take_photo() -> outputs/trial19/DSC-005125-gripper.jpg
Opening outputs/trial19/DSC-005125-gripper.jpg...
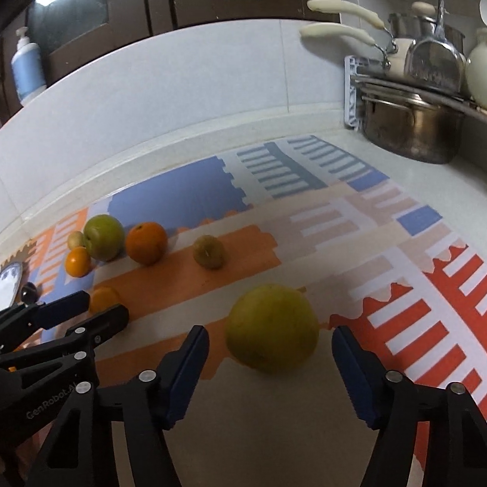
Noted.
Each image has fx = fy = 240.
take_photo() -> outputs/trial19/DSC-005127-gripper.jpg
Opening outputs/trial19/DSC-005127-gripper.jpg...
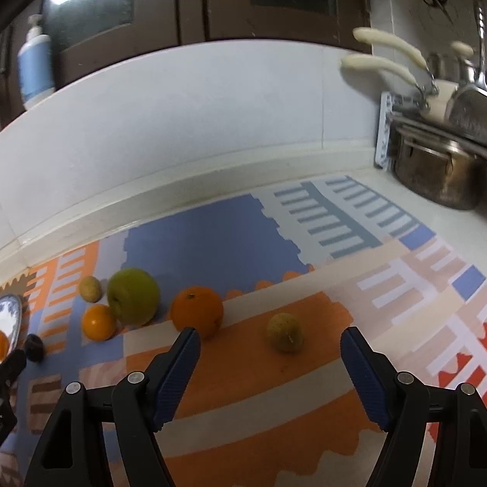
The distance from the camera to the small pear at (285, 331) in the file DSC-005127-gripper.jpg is 6 inches.
